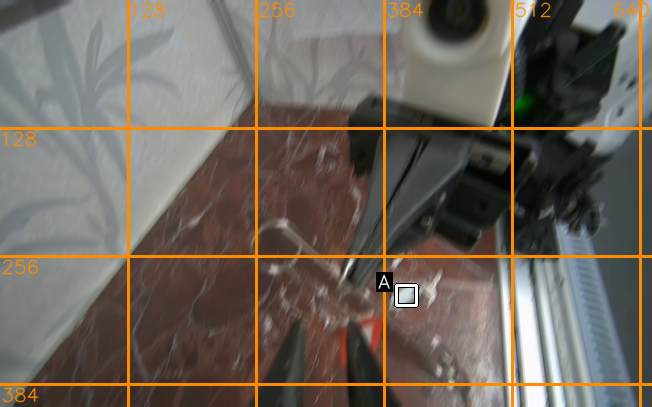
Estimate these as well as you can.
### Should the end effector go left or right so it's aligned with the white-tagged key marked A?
Confirmed: right.

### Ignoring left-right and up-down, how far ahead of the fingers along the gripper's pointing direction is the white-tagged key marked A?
20.4 cm forward.

